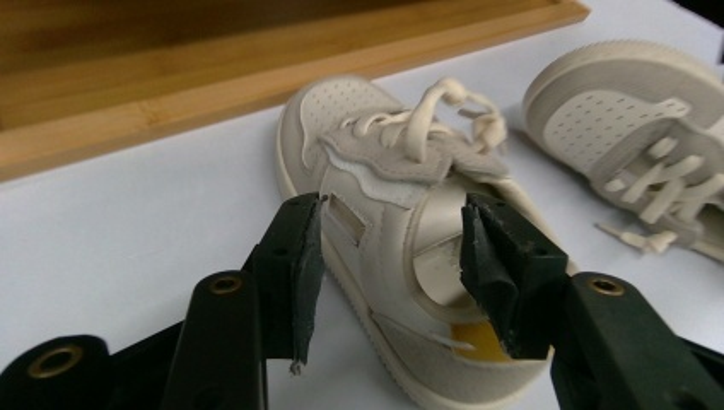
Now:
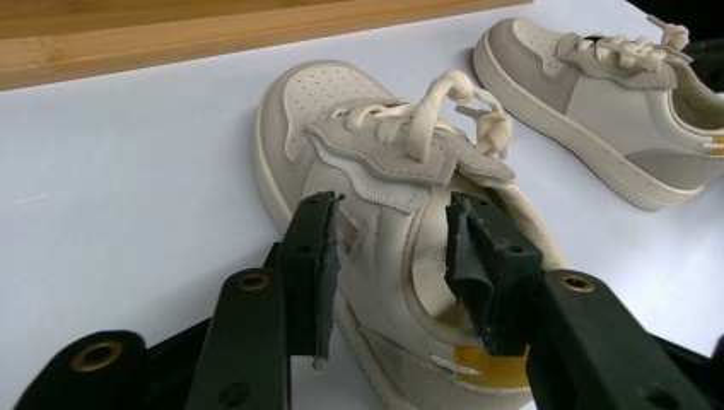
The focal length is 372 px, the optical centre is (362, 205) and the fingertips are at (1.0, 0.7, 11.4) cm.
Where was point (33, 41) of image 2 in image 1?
[134, 107]
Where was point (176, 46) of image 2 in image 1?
[251, 100]
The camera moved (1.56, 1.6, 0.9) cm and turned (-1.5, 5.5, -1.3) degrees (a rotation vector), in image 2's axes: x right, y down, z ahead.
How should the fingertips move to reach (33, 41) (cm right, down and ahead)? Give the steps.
In image 1: (134, 107)
Lens distortion: small
With the camera's turn undone = (134, 107) rotated by (1.5, -5.5, 1.3) degrees = (82, 83)
Disparity in x = 82 − 33 = 49 px
Pixels from centre = 82 − 362 = -280 px
Depth = (focal length × move right − pixels from centre × move ahead) / disparity = (372 × 1.56 − (-280) × 0.9) / 49 = (580.32 − (-252)) / 49 = 832.32 / 49 = 17.0 cm
Right of the camera ≈ -15.2 cm
Down from the camera ≈ -7.5 cm
From the fingertips = (right, down, depth) − fingertips = (-15.2, -7.5, 17.0) − (1.0, 0.7, 11.4) = (-16.2, -8.2, 5.6) cm
Between the fingers? no
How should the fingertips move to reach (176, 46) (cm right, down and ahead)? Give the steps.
In image 1: (251, 100)
Lens distortion: small
With the camera's turn undone = (251, 100) rotated by (1.5, -5.5, 1.3) degrees = (212, 83)
Disparity in y = 83 − 46 = 37 px
Pixels from centre = 83 − 205 = -122 px
Depth = (focal length × move down − pixels from centre × move ahead) / disparity = (372 × 1.6 − (-122) × 0.9) / 37 = (595.2 − (-109.8)) / 37 = 705 / 37 = 19.1 cm
Right of the camera = (x − centre x) × depth / focal length = (176 − 362) × 19.1 / 372 = -9.6 cm
Down from the camera = (y − centre y) × depth / focal length = (46 − 205) × 19.1 / 372 = -8.2 cm
From the fingertips = (right, down, depth) − fingertips = (-9.6, -8.2, 19.1) − (1.0, 0.7, 11.4) = (-10.6, -8.9, 7.7) cm
Between the fingers? no
